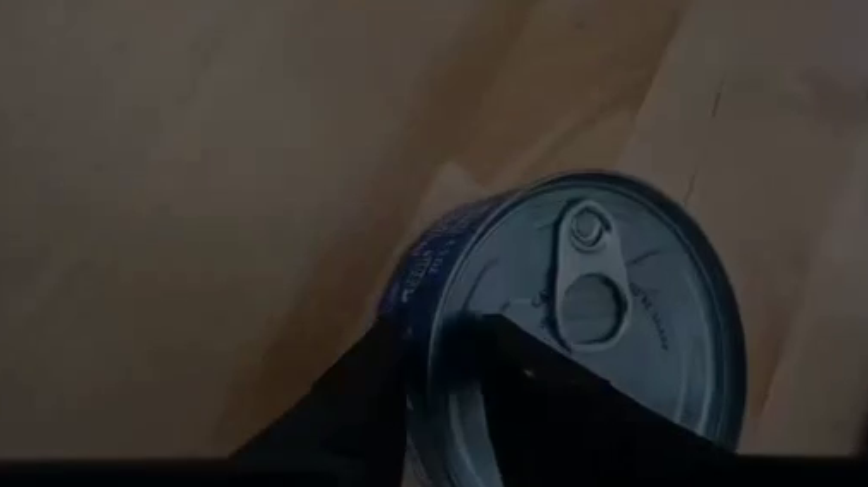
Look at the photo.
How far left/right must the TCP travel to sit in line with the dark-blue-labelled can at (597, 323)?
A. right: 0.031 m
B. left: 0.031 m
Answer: A
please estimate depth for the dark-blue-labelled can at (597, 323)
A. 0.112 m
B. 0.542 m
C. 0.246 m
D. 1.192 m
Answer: A
